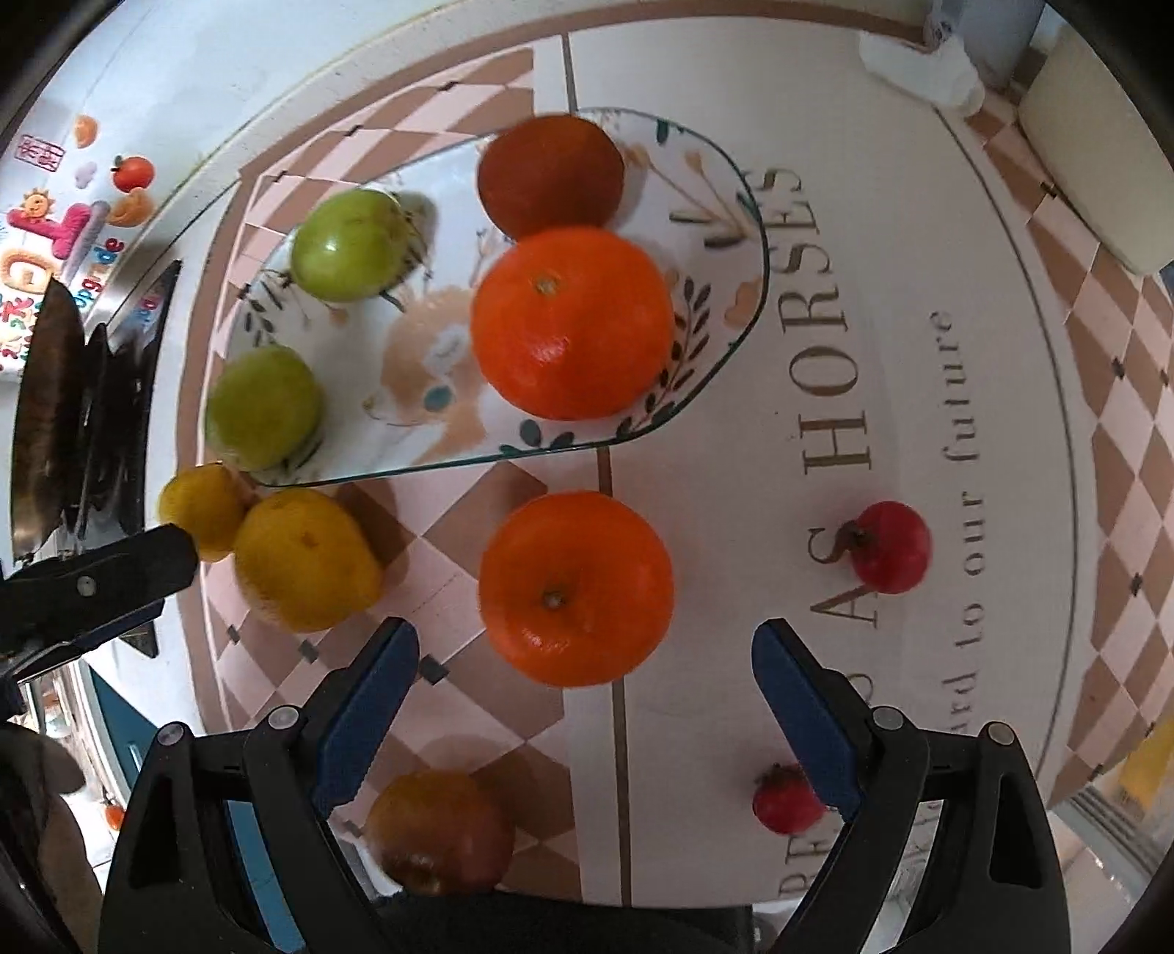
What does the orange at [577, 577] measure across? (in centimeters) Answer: 5.8 centimeters.
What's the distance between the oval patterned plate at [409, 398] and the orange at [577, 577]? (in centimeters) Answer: 11.4 centimeters.
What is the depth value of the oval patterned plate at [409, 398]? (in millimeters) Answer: 182 millimeters.
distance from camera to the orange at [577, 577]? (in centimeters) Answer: 12.3 centimeters.
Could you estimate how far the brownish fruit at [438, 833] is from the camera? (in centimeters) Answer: 13.3 centimeters.
